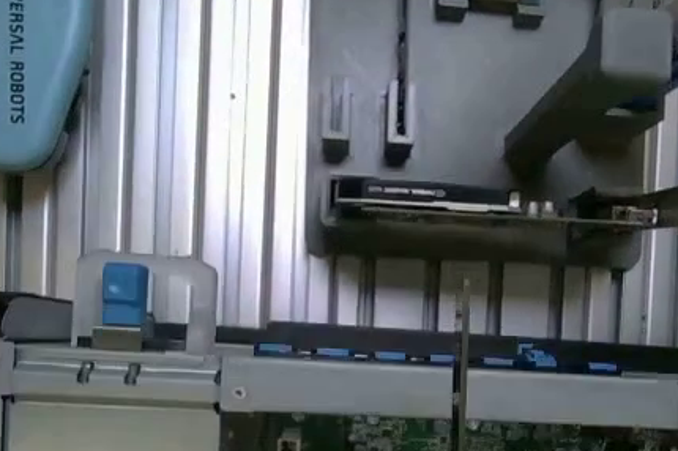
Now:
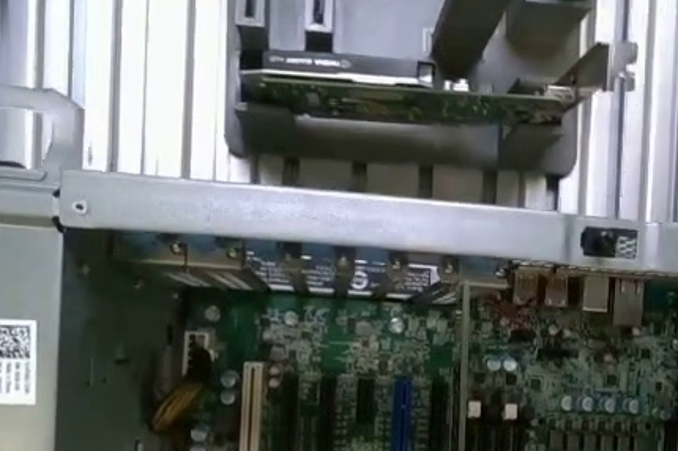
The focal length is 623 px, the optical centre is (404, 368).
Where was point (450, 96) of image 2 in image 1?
[537, 220]
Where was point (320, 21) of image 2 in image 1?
[403, 132]
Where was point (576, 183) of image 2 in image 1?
[639, 273]
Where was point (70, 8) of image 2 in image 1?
[158, 117]
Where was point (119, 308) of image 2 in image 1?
[241, 447]
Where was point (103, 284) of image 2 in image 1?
[235, 435]
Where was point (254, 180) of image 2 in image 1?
[333, 279]
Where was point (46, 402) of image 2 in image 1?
out of view
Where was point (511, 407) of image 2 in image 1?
out of view
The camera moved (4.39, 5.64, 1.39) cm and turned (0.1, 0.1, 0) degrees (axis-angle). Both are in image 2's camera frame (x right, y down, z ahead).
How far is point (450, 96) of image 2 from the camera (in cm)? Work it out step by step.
Match in image 1: (537, 220)
Lens distortion: small
With the camera's turn undone = (537, 220) rotated by (-0.1, -0.1, 0) degrees = (536, 221)
Parallax in y = 221 - 96 = 125 px
Pixels from centre = 221 - 368 = -147 px
Depth = (focal length · move down - pixels from centre · move ahead) / parallax = (623 · 5.64 - (-147) · 1.39) / 125 = (3513.72 - (-204.33)) / 125 = 3718.05 / 125 = 29.7 cm
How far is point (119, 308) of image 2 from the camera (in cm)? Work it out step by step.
Match in image 1: (241, 447)
Lens distortion: small
With the camera's turn undone = (241, 447) rotated by (-0.1, -0.1, 0) degrees = (240, 448)
Parallax in y = 448 - 308 = 140 px
Pixels from centre = 448 - 368 = 80 px
Depth = (focal length · move down - pixels from centre · move ahead) / parallax = (623 · 5.64 - 80 · 1.39) / 140 = (3513.72 - 111.2) / 140 = 3402.52 / 140 = 24.3 cm
